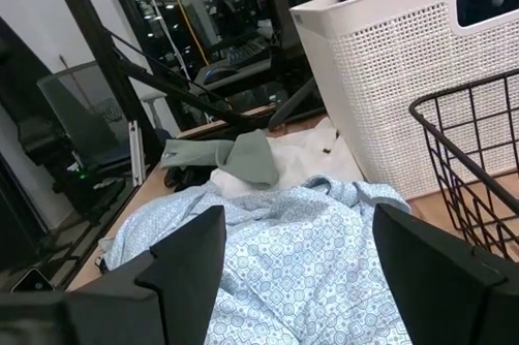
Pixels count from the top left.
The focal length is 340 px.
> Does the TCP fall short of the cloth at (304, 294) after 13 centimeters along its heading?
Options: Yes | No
No
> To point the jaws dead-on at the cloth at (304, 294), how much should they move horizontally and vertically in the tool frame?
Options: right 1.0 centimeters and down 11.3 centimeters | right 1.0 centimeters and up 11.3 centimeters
right 1.0 centimeters and down 11.3 centimeters
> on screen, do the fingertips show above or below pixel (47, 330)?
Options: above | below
above
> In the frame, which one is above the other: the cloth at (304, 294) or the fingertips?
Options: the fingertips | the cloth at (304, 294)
the fingertips
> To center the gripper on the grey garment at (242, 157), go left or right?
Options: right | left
left
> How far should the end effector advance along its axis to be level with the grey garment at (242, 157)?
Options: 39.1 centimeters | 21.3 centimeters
39.1 centimeters
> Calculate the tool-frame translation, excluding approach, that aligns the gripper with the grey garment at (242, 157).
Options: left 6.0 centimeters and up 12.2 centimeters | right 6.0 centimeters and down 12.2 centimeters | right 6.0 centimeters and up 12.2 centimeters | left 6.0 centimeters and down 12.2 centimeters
left 6.0 centimeters and down 12.2 centimeters
